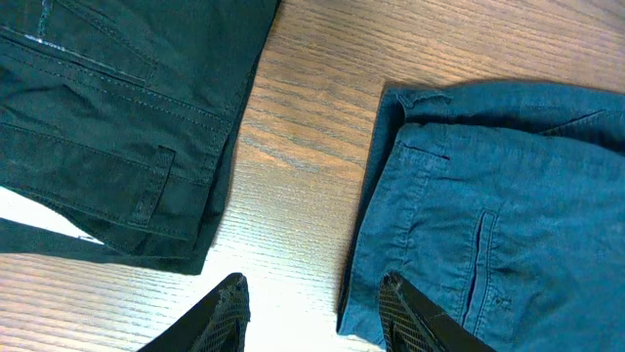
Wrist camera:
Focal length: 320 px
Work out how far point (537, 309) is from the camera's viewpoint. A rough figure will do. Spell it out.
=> Thirty centimetres
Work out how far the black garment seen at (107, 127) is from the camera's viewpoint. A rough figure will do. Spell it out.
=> Twenty centimetres
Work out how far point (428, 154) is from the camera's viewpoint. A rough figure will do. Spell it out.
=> Twenty-eight centimetres
